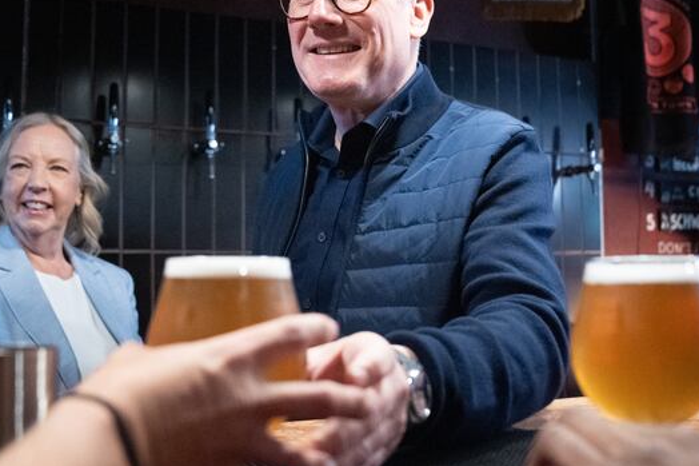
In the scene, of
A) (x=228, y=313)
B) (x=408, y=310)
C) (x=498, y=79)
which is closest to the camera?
(x=228, y=313)

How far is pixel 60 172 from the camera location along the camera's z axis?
3.39 m

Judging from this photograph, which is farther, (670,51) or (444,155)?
(670,51)

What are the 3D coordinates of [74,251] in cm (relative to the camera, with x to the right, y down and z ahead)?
(-108, 7, 348)

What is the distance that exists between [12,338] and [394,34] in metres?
1.81

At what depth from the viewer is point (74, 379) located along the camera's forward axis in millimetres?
2937

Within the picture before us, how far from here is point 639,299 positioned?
0.86 meters

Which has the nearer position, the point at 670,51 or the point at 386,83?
the point at 386,83

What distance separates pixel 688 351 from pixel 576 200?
4.31 metres

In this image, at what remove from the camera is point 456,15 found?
16.1ft

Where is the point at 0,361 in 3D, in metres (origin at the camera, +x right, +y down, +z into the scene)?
(-0.26, 0.09, 0.65)

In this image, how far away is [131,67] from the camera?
390 centimetres

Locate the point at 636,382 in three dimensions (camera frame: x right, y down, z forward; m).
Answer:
(0.27, 0.14, 0.86)

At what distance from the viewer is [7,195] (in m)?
3.33

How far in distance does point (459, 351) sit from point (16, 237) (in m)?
2.65

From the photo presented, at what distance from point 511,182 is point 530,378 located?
1.66 feet

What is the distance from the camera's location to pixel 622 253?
5261mm

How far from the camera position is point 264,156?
4.16 metres

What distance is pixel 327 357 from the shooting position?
0.90m

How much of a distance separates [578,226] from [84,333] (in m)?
2.91

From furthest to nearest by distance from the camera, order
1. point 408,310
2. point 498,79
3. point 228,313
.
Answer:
point 498,79 > point 408,310 > point 228,313

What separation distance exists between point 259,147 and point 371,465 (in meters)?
3.40

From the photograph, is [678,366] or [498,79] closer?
[678,366]
